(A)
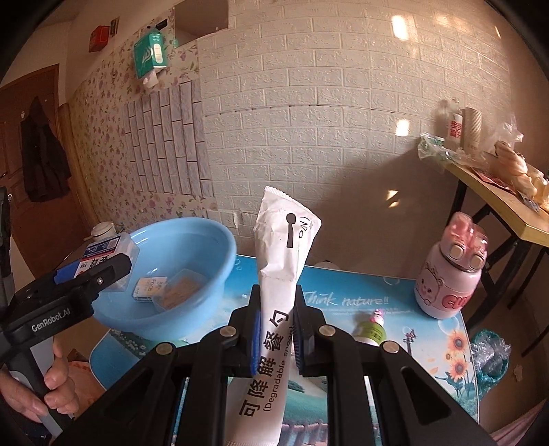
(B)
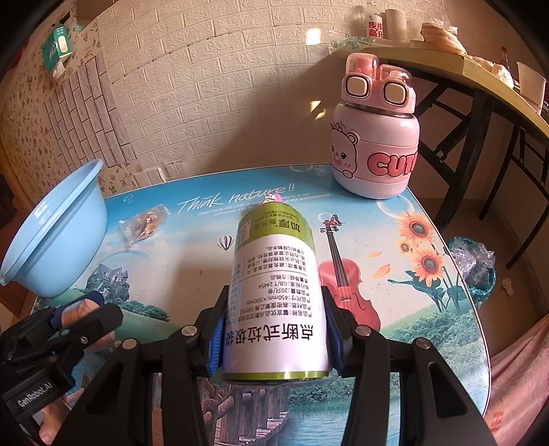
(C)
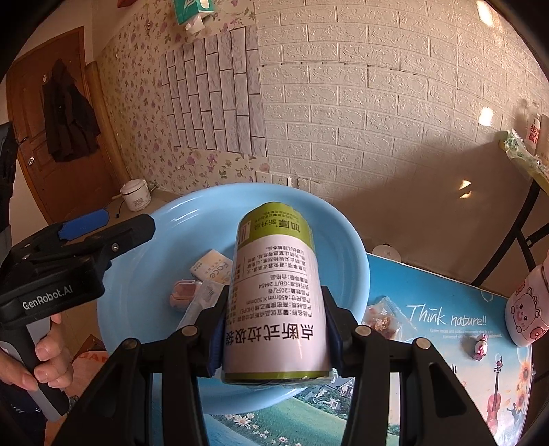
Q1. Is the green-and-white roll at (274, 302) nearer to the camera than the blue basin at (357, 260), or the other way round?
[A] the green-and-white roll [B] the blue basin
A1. A

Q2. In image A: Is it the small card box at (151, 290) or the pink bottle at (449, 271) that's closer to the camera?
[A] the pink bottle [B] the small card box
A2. A

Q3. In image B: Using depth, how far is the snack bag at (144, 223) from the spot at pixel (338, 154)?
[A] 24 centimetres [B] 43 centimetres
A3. A

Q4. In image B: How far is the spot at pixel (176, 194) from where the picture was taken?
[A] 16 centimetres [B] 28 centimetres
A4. B

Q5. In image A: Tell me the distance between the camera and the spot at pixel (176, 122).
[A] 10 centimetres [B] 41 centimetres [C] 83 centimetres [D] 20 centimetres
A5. C

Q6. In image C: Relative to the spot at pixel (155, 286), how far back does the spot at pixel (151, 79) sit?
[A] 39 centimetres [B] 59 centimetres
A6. B

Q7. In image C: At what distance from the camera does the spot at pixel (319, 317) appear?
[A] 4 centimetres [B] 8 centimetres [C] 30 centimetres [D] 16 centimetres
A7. B

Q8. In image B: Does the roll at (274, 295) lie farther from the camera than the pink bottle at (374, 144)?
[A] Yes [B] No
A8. B

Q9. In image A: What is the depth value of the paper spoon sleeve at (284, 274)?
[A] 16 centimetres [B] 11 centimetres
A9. B

